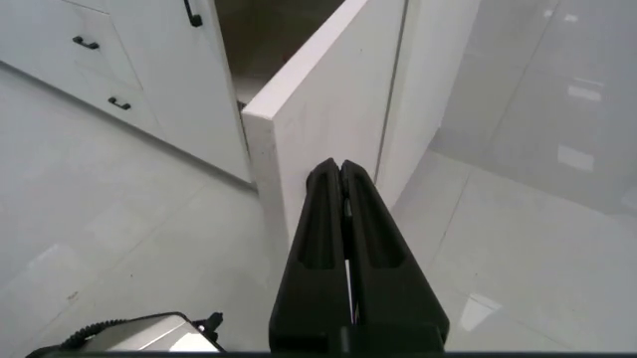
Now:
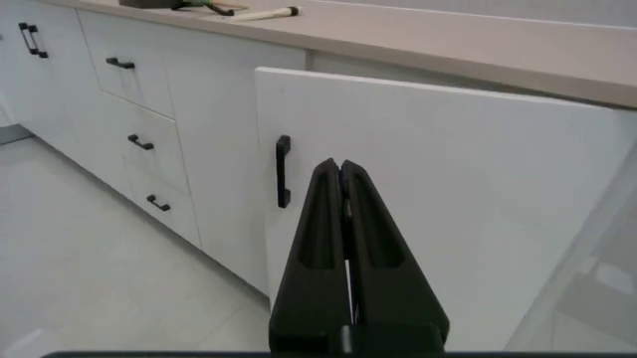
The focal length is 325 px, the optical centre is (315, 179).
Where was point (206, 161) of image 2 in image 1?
[143, 49]
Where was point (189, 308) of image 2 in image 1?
[161, 186]
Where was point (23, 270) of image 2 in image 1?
[14, 173]
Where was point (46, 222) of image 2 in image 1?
[23, 134]
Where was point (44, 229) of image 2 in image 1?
[23, 140]
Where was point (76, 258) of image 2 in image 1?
[58, 160]
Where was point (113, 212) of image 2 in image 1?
[84, 121]
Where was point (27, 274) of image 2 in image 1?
[19, 176]
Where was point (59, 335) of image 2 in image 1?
[58, 214]
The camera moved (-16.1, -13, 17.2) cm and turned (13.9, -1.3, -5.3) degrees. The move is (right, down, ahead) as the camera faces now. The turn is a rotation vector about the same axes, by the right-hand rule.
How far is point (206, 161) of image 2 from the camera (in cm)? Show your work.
Match in image 1: (143, 49)
Lens distortion: small
With the camera's turn undone = (143, 49) rotated by (-13.9, 1.3, 5.3) degrees = (172, 121)
Parallax in y = 121 - 161 = -40 px
Pixels from centre = 121 - 179 = -58 px
Depth = (focal length * move down - pixels from centre * move ahead) / parallax = (325 * (-13) - (-58) * 17.2) / (-40) = (-4225 - (-997.6)) / (-40) = -3227.4 / (-40) = 80.7 cm
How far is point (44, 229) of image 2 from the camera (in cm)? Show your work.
Match in image 1: (23, 140)
Lens distortion: small
With the camera's turn undone = (23, 140) rotated by (-13.9, 1.3, 5.3) degrees = (40, 193)
Parallax in y = 193 - 229 = -36 px
Pixels from centre = 193 - 179 = 14 px
Depth = (focal length * move down - pixels from centre * move ahead) / parallax = (325 * (-13) - 14 * 17.2) / (-36) = (-4225 - 240.8) / (-36) = -4465.8 / (-36) = 124.1 cm
